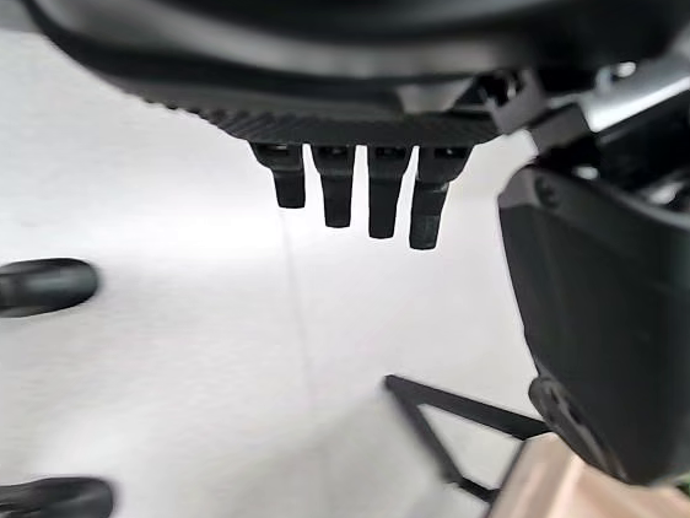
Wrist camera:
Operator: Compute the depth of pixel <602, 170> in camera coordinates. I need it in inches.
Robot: 2.1 inches
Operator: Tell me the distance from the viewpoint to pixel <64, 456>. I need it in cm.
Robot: 45.6 centimetres
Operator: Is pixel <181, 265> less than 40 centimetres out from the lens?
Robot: no
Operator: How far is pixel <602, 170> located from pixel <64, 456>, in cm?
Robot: 60.8 centimetres
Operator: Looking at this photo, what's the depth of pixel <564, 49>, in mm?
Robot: 47 millimetres
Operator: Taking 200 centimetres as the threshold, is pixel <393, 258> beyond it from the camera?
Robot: no
